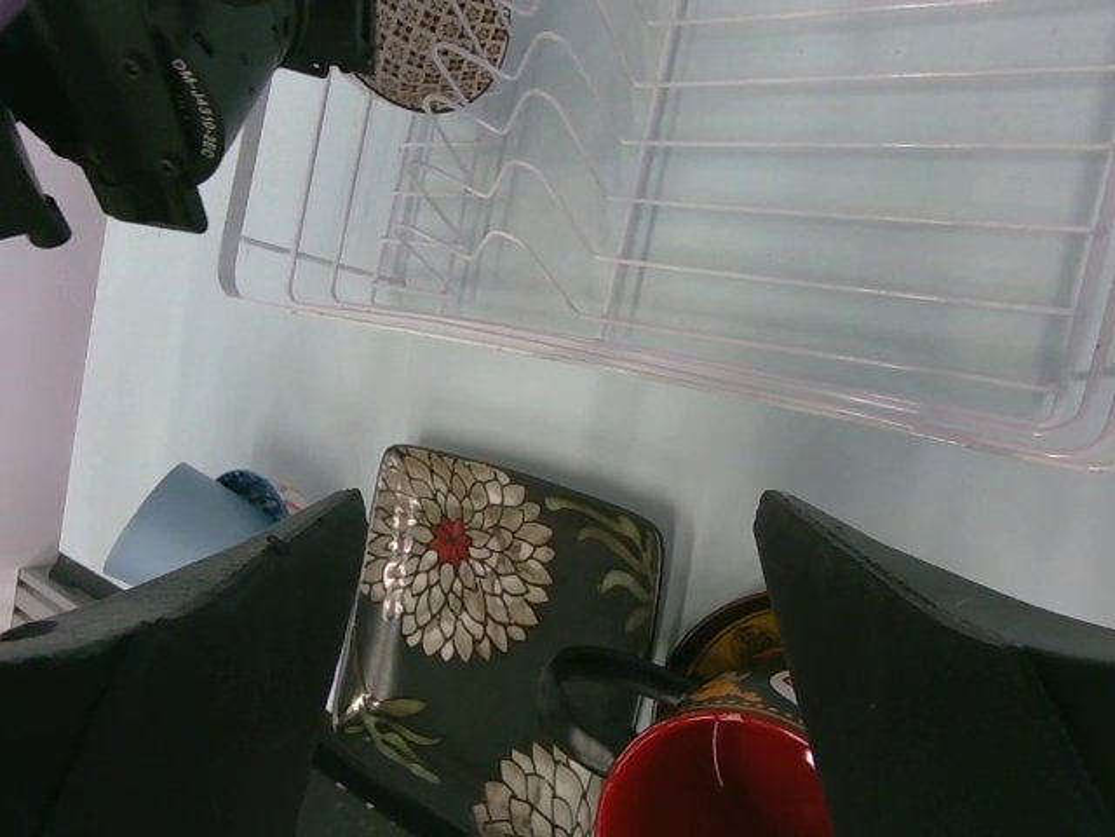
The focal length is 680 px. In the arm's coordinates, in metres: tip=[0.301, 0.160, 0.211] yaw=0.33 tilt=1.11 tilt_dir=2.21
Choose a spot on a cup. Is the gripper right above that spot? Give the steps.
Cup: at (722, 768)
Spot straight below the gripper: (787, 498)
Gap right in the image ≈ -0.016 m
Gap up in the image ≈ -0.105 m
Image right, in the arm's axes = (cos(yaw), sin(yaw)) = (cos(0.33), sin(0.33)) = (0.946, 0.324)
Image up, in the arm's axes = (-sin(yaw), cos(yaw)) = (-0.324, 0.946)
Move = gap right × image right + gap up × image up = -0.016 × (0.946, 0.324) + (-0.105) × (-0.324, 0.946) = (0.019, -0.105) m
New position = tip + move = (0.301, 0.160) + (0.019, -0.105) = (0.320, 0.055) m
Distance to move = √(0.019² + (-0.105)²) = 0.107 m
Lined up (within 0.02 m)? 0.107 ≥ 0.02, so no
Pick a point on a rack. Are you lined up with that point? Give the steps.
Rack: at (826, 208)
Spot straight below the gripper: (787, 498)
Gap right in the image ≈ 0.026 m
Gap up in the image ≈ 0.131 m
Image right, in the arm's axes = (cos(yaw), sin(yaw)) = (cos(0.33), sin(0.33)) = (0.946, 0.324)
Image up, in the arm's axes = (-sin(yaw), cos(yaw)) = (-0.324, 0.946)
Move = gap right × image right + gap up × image up = 0.026 × (0.946, 0.324) + 0.131 × (-0.324, 0.946) = (-0.018, 0.132) m
New position = tip + move = (0.301, 0.160) + (-0.018, 0.132) = (0.283, 0.292) m
Distance to move = √((-0.018)² + 0.132²) = 0.133 m
Lined up (within 0.02 m)? 0.133 ≥ 0.02, so no
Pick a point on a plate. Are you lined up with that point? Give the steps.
Plate: at (497, 567)
Spot straight below the gripper: (787, 498)
Gap right in the image ≈ -0.157 m
Gap up in the image ≈ -0.037 m
Image right, in the arm's axes = (cos(yaw), sin(yaw)) = (cos(0.33), sin(0.33)) = (0.946, 0.324)
Image up, in the arm's axes = (-sin(yaw), cos(yaw)) = (-0.324, 0.946)
Move = gap right × image right + gap up × image up = -0.157 × (0.946, 0.324) + (-0.037) × (-0.324, 0.946) = (-0.137, -0.086) m
New position = tip + move = (0.301, 0.160) + (-0.137, -0.086) = (0.164, 0.074) m
Distance to move = √((-0.137)² + (-0.086)²) = 0.162 m
Lined up (within 0.02 m)? 0.162 ≥ 0.02, so no
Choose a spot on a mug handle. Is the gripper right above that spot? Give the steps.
Mug handle: at (594, 745)
Spot straight below the gripper: (787, 498)
Gap right in the image ≈ -0.044 m
Gap up in the image ≈ -0.088 m
Image right, in the arm's axes = (cos(yaw), sin(yaw)) = (cos(0.33), sin(0.33)) = (0.946, 0.324)
Image up, in the arm's axes = (-sin(yaw), cos(yaw)) = (-0.324, 0.946)
Move = gap right × image right + gap up × image up = -0.044 × (0.946, 0.324) + (-0.088) × (-0.324, 0.946) = (-0.013, -0.098) m
New position = tip + move = (0.301, 0.160) + (-0.013, -0.098) = (0.288, 0.062) m
Distance to move = √((-0.013)² + (-0.098)²) = 0.099 m
Lined up (within 0.02 m)? 0.099 ≥ 0.02, so no
